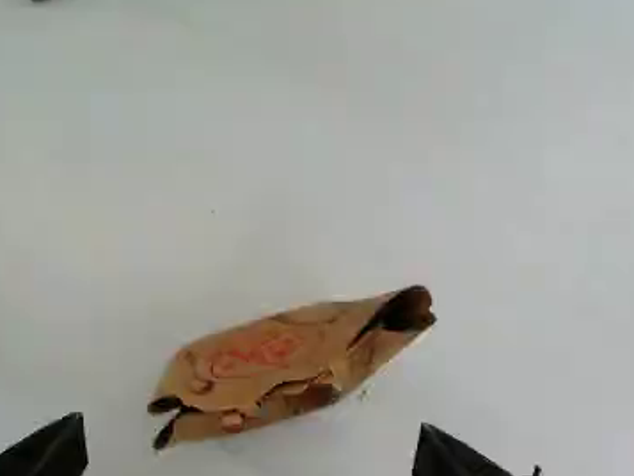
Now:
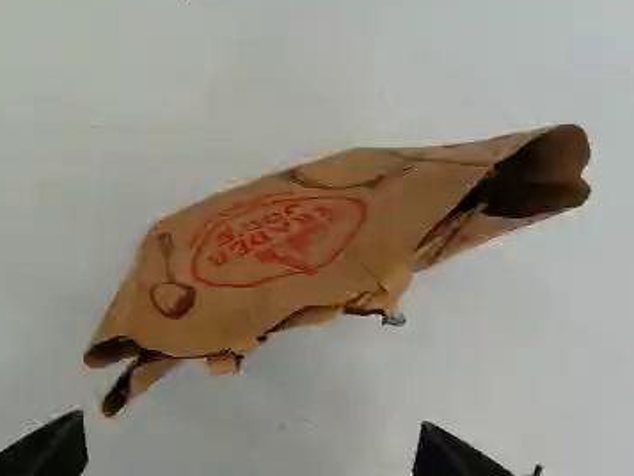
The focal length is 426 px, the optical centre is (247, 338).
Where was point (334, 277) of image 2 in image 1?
[302, 368]
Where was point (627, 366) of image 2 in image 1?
[552, 470]
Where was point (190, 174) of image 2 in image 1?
[209, 317]
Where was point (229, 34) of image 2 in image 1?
[240, 234]
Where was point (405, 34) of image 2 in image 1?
[352, 237]
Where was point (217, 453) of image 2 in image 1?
out of view
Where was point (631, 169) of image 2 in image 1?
[517, 320]
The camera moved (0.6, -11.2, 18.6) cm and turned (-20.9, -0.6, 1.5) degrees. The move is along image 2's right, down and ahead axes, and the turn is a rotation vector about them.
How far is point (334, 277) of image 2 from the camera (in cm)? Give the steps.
Same point in image 1: (302, 368)
Lens distortion: small
With the camera's turn undone = (302, 368) rotated by (20.9, 0.6, -1.5) degrees = (308, 207)
Shift in y = 207 - 277 = -70 px
Pixels from centre = 207 - 338 = -131 px
Depth = (focal length * move down - pixels from centre * move ahead) / shift = (426 * (-11.2) - (-131) * 18.6) / (-70) = (-4771.2 - (-2436.6)) / (-70) = -2334.6 / (-70) = 33.4 cm
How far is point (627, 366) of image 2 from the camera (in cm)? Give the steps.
Same point in image 1: (552, 470)
Lens distortion: too large to triangulate
Depth: about 65.3 cm
